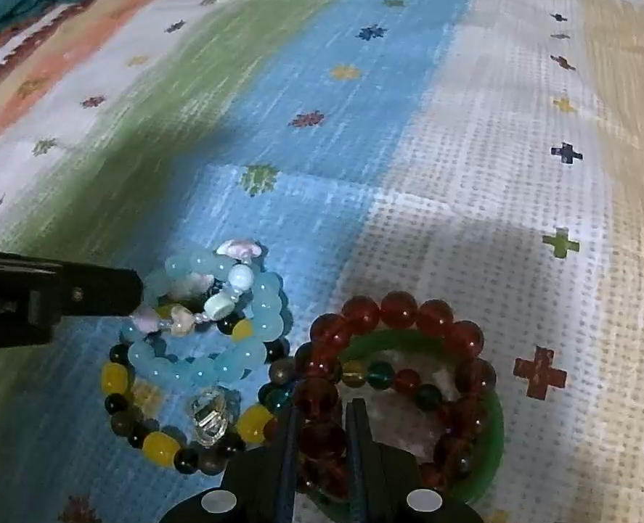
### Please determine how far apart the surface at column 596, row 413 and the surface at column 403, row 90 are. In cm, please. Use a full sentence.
The straight-line distance between the surface at column 596, row 413 and the surface at column 403, row 90 is 20 centimeters.

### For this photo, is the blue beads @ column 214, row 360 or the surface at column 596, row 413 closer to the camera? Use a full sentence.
The blue beads @ column 214, row 360 and the surface at column 596, row 413 differ in depth, and the closer of them is the surface at column 596, row 413.

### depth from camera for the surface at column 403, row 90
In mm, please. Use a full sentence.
The surface at column 403, row 90 has a depth from the camera of 251 millimeters.

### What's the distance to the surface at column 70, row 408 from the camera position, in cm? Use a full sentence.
The surface at column 70, row 408 has a depth from the camera of 16 centimeters.

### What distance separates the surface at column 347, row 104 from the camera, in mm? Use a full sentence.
The estimated depth of the surface at column 347, row 104 from the camera is 250 millimeters.

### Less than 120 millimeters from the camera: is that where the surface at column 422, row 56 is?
No

